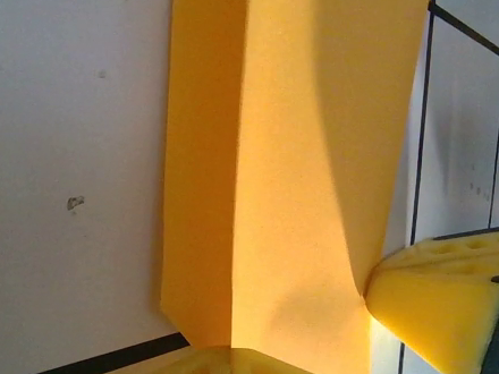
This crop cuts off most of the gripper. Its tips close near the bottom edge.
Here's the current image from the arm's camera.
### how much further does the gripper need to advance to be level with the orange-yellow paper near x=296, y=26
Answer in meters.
0.049

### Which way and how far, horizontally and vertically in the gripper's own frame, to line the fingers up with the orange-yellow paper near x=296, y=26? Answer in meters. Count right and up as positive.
0.017, 0.063

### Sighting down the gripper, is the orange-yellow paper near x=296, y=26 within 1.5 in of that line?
no

